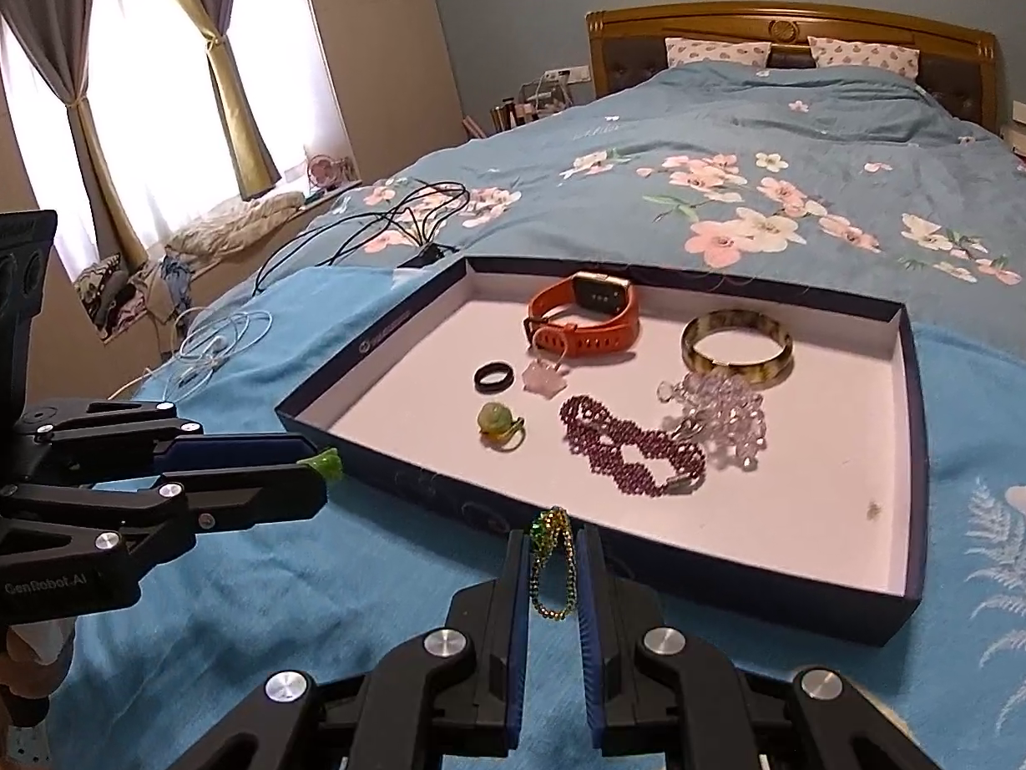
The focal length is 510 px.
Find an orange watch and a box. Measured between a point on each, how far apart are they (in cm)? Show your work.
Orange watch: pixel (609, 295), depth ≈ 30.7 cm
Box: pixel (812, 540), depth ≈ 17.3 cm
Gap in the image plane ≈ 13.8 cm
Depth gap = 30.7 − 17.3 = 13.4 cm
Total distance = √(gap in the image plane² + depth gap²) = √(13.8² + 13.4²) = 19.2 cm
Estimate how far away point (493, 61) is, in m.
2.285
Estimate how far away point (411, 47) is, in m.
2.157
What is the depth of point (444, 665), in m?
0.074
